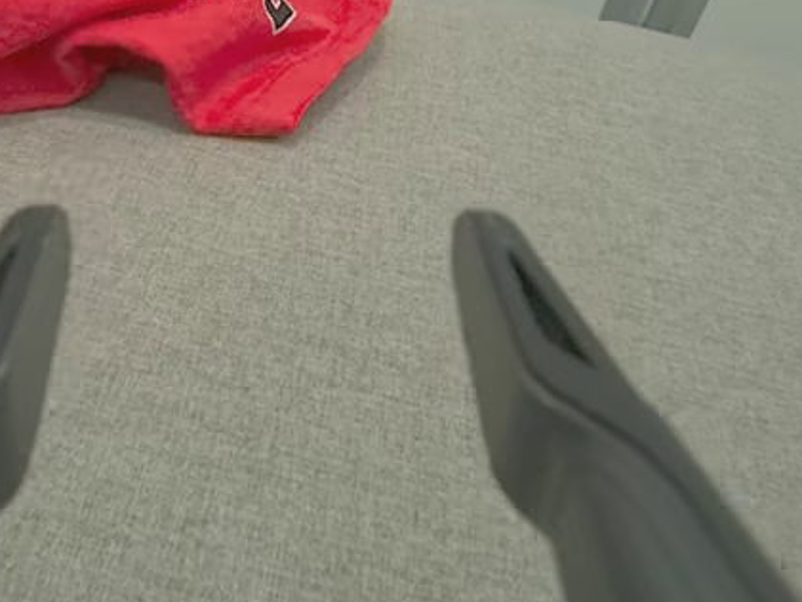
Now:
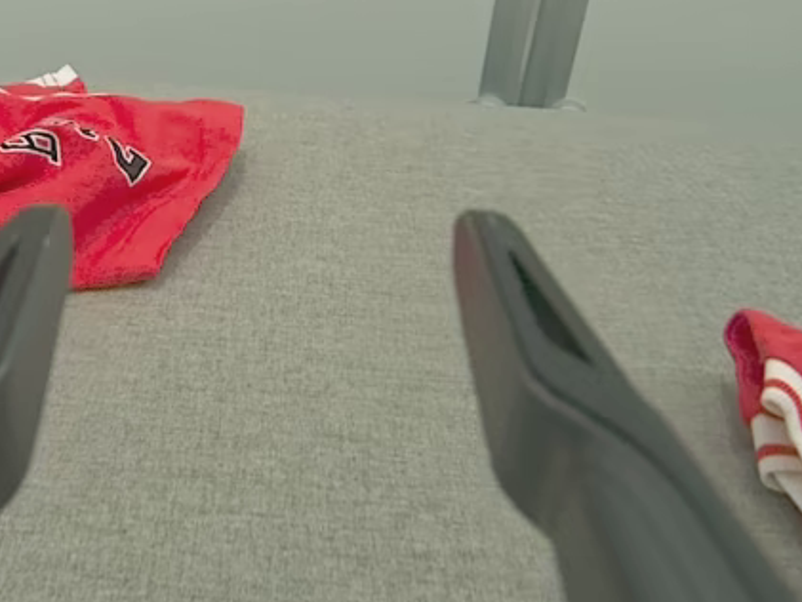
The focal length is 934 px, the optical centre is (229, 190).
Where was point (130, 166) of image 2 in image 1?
[276, 13]
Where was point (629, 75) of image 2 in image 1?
[763, 30]
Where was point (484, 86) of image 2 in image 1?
[607, 16]
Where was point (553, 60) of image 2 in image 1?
[686, 0]
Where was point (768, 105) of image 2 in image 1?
out of view
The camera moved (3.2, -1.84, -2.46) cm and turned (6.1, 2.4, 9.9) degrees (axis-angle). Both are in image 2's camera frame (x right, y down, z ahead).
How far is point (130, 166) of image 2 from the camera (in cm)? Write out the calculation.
Match in image 1: (276, 13)
Lens distortion: small
Corrected for the turn = (276, 13) rotated by (-6.1, -2.4, -9.9) degrees = (214, 112)
Parallax in x = 214 - 130 = 84 px
Pixels from centre = 214 - 229 = -15 px
Depth = (focal length * move right - pixels from centre * move ahead) / parallax = (934 * 3.2 - (-15) * (-2.46)) / 84 = (2988.8 - 36.9) / 84 = 2951.9 / 84 = 35.1 cm
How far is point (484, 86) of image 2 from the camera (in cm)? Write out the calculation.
Match in image 1: (607, 16)
Lens distortion: small
Corrected for the turn = (607, 16) rotated by (-6.1, -2.4, -9.9) degrees = (531, 62)
Parallax in x = 531 - 484 = 47 px
Pixels from centre = 531 - 229 = 302 px
Depth = (focal length * move right - pixels from centre * move ahead) / parallax = (934 * 3.2 - 302 * (-2.46)) / 47 = (2988.8 - (-742.92)) / 47 = 3731.72 / 47 = 79.4 cm
